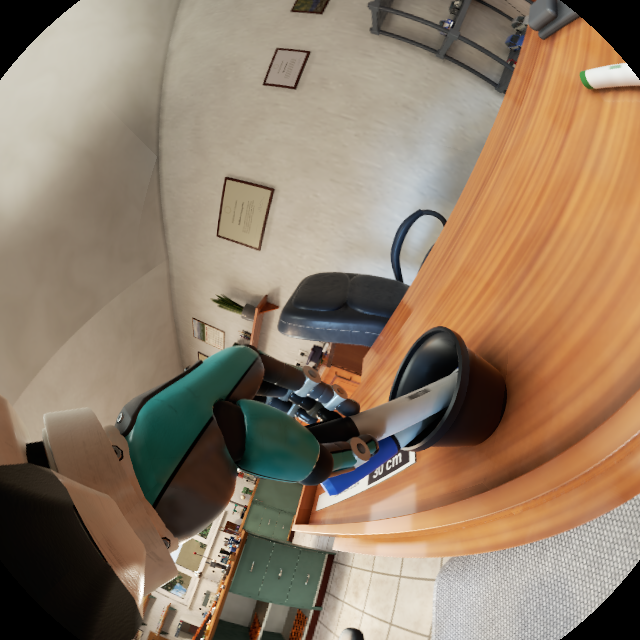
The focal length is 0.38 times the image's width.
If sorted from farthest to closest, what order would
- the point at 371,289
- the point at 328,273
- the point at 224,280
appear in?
the point at 224,280 > the point at 328,273 > the point at 371,289

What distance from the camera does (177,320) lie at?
2599 mm

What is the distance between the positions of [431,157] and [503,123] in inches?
45.49

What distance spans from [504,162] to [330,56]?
1.64 m

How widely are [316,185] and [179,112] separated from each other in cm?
136.0

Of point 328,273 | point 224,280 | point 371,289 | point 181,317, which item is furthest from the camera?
point 181,317

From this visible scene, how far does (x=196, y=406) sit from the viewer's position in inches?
1.86

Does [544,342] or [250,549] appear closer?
[544,342]

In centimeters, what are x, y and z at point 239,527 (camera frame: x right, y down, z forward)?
(-129.1, 332.8, 270.1)

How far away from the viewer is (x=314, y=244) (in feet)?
5.66

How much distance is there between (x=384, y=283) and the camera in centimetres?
103.1

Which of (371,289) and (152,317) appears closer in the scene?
(371,289)

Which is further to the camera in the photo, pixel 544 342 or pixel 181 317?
pixel 181 317

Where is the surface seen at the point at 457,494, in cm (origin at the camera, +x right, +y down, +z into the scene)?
(9.6, 12.2, 11.8)

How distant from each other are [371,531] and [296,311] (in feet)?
2.38

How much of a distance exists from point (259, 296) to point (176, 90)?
2.05 m

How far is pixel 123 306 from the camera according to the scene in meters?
1.62

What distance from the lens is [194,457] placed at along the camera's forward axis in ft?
0.12

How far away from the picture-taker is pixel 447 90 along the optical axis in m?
0.85

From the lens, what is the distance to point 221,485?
0.134ft

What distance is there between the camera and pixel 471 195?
381 mm

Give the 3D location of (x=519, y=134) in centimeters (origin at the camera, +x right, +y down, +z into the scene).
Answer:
(22.5, -20.9, 14.5)

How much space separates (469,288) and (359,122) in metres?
1.52
